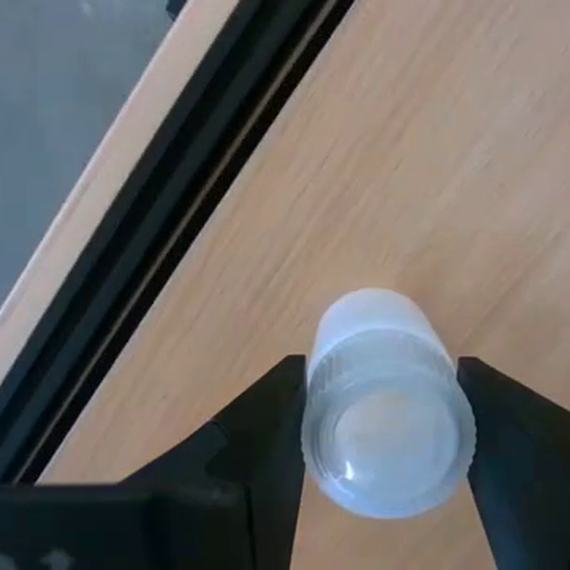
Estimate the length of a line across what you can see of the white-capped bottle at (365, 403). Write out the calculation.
Physical span ~ 2.8 cm
Endpoints: (304, 403), (469, 403)
Apparent span = 469 - 304 = 165 px
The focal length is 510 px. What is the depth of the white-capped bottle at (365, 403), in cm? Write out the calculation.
Depth = focal length * physical span / apparent span = 510 * 2.8 / 165 = 8.7 cm
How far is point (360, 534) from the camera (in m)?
0.172
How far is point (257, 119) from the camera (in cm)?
15.5
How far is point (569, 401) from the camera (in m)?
0.161
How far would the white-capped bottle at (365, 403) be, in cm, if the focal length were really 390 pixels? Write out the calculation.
Depth = focal length * physical span / apparent span = 390 * 2.8 / 165 = 6.6 cm
